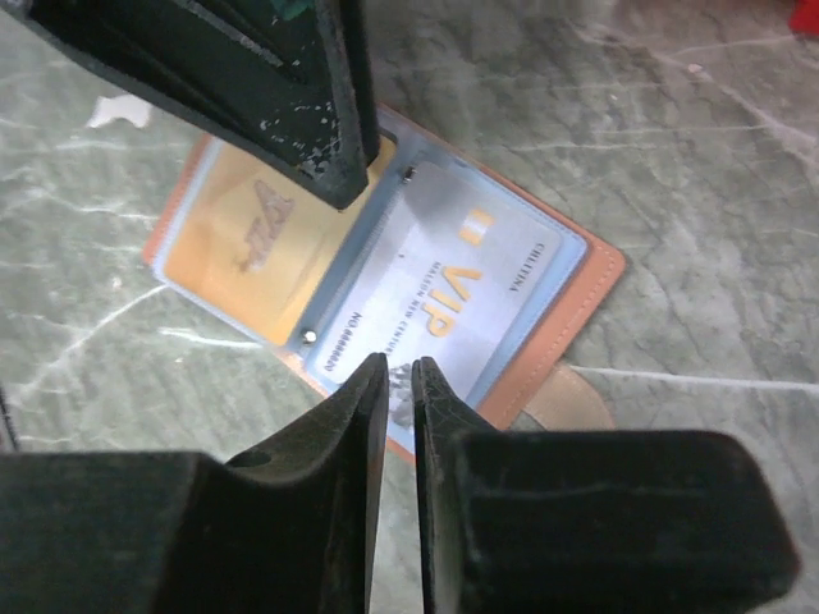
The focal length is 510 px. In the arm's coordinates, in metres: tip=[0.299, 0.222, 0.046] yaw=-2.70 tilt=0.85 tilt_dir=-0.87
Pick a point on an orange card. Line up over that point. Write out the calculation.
Orange card: at (254, 236)
Going straight down, the gripper lands at: (430, 347)
Offset right in the image ≈ -0.064 m
Offset up in the image ≈ 0.039 m
Image right, in the arm's axes = (cos(yaw), sin(yaw)) = (cos(-2.70), sin(-2.70)) = (-0.904, -0.427)
Image up, in the arm's axes = (-sin(yaw), cos(yaw)) = (0.427, -0.904)
Move = offset right × image right + offset up × image up = -0.064 × (-0.904, -0.427) + 0.039 × (0.427, -0.904) = (0.075, -0.008) m
New position = tip + move = (0.299, 0.222) + (0.075, -0.008) = (0.374, 0.214) m
Length of the move = √(0.075² + (-0.008)²) = 0.075 m
Lined up to begin with (within 0.02 m)? 0.075 ≥ 0.02, so no
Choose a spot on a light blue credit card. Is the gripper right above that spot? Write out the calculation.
Light blue credit card: at (448, 285)
Going straight down, the gripper lands at: (430, 347)
Offset right in the image ≈ 0.006 m
Offset up in the image ≈ 0.022 m
Image right, in the arm's axes = (cos(yaw), sin(yaw)) = (cos(-2.70), sin(-2.70)) = (-0.904, -0.427)
Image up, in the arm's axes = (-sin(yaw), cos(yaw)) = (0.427, -0.904)
Move = offset right × image right + offset up × image up = 0.006 × (-0.904, -0.427) + 0.022 × (0.427, -0.904) = (0.004, -0.022) m
New position = tip + move = (0.299, 0.222) + (0.004, -0.022) = (0.303, 0.200) m
Length of the move = √(0.004² + (-0.022)²) = 0.022 m
Lined up (within 0.02 m)? 0.022 ≥ 0.02, so no
